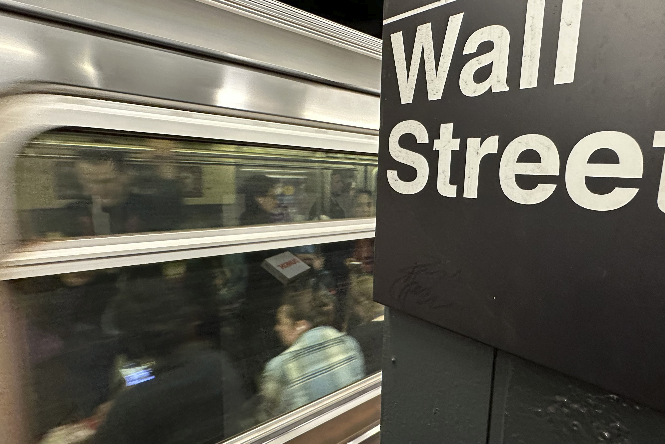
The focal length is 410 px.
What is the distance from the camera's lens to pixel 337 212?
67.6 inches

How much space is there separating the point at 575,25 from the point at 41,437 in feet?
4.63

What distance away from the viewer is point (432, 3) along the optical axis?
621 mm

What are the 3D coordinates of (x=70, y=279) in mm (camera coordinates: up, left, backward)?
(-148, 671, -1066)

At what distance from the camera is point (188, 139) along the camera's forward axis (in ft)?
3.97

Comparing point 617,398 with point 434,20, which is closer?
point 617,398

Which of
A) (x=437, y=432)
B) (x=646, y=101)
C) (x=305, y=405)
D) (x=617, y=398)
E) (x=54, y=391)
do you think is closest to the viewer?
(x=646, y=101)

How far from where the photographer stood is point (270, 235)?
4.69 ft

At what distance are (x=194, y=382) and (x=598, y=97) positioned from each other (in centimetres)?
135

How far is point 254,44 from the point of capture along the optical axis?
1260 mm

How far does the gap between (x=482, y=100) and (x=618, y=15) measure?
0.17 m

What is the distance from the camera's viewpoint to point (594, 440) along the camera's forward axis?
0.53 meters

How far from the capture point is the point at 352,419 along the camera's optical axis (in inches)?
72.6

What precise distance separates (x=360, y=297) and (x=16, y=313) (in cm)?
131

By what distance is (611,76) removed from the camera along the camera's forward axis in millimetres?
451

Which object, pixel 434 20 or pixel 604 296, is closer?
pixel 604 296

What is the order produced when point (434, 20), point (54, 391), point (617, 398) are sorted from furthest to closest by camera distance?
point (54, 391), point (434, 20), point (617, 398)

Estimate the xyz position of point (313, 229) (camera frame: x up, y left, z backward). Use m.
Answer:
(-0.03, 0.07, -1.59)

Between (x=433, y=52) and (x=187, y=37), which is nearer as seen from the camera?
(x=433, y=52)

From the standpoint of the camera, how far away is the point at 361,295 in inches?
76.8

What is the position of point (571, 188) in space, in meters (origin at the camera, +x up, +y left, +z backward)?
(0.04, -0.28, -0.48)

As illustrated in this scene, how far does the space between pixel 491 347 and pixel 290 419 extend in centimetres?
121

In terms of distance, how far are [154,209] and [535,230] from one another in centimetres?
101
